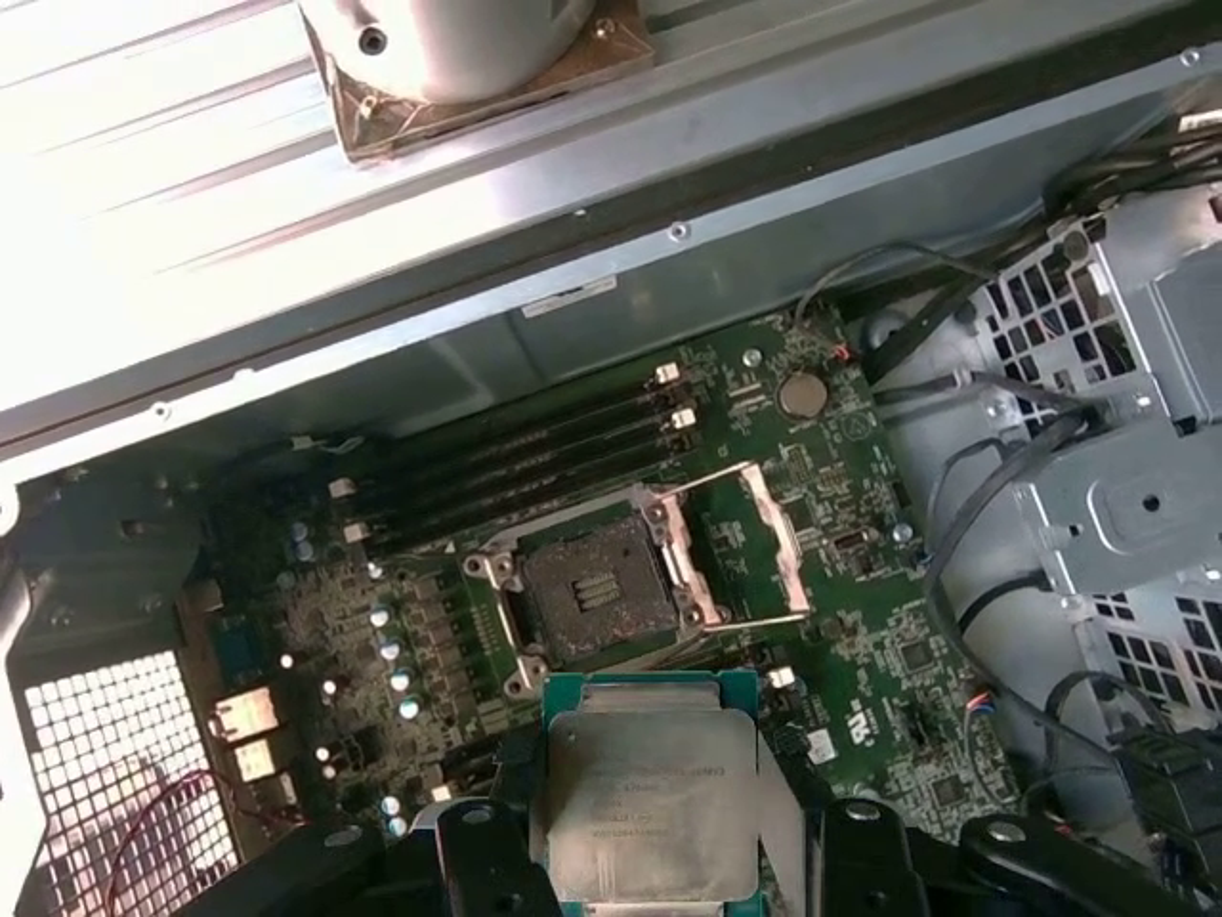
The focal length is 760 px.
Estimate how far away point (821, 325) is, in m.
0.339
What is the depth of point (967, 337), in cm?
35.4
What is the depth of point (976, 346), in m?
0.353
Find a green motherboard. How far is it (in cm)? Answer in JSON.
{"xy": [694, 505], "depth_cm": 33.3}
